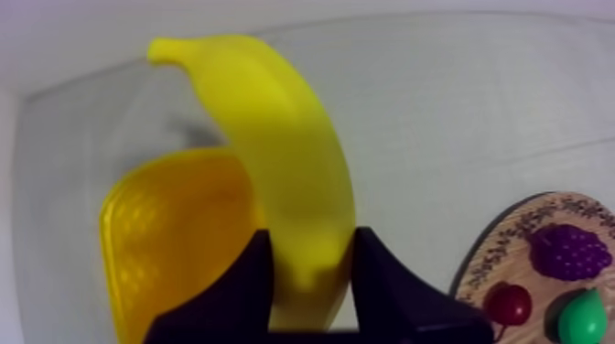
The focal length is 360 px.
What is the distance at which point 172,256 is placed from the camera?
1.202ft

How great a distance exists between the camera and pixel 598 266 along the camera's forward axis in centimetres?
31.2

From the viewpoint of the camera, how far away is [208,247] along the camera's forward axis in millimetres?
385

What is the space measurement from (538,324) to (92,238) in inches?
23.13

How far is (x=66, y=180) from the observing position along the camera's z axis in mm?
416

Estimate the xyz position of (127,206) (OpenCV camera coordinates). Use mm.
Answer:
(-174, 31, 312)

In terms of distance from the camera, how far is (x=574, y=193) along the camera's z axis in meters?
0.364

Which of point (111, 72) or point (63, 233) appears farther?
point (111, 72)

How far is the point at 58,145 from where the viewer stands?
42.8cm

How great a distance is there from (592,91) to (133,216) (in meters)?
0.648

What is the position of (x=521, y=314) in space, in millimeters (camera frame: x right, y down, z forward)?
(233, 152, 312)

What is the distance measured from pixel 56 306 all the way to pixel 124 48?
38.0cm

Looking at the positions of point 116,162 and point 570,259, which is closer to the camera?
point 570,259

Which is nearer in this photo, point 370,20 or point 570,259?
point 570,259

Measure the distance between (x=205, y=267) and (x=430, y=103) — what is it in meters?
0.334

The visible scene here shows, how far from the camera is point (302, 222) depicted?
12.1 cm

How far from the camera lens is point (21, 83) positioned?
422 millimetres

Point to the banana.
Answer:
(274,146)
